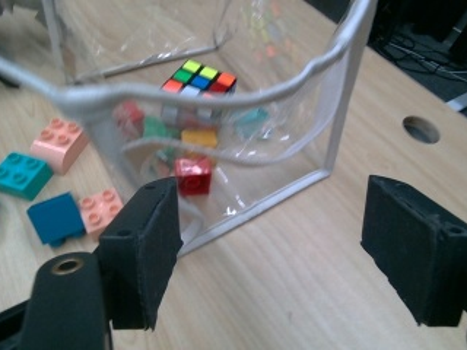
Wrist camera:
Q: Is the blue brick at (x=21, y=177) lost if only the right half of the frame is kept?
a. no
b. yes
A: b
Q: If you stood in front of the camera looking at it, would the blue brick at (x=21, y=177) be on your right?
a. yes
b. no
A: a
